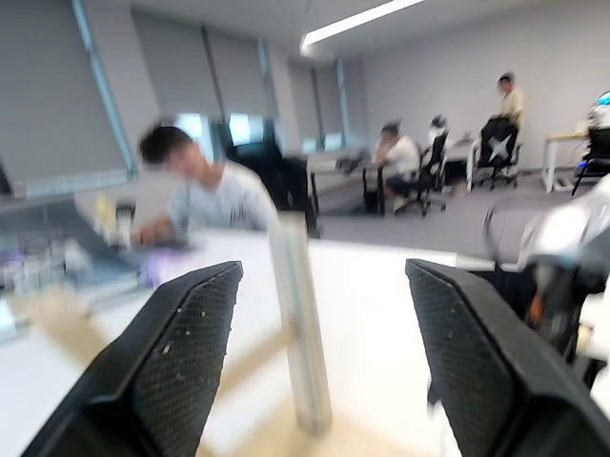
depth excess of point (19, 442) over point (199, 354)	26.5 centimetres
depth excess of point (327, 403) over point (186, 321)	22.3 centimetres
depth excess of point (458, 419) over point (578, 424)	2.3 centimetres
point (310, 335) depth (from camera)	26.5 centimetres
distance point (199, 354) to point (19, 442)	47.0 centimetres
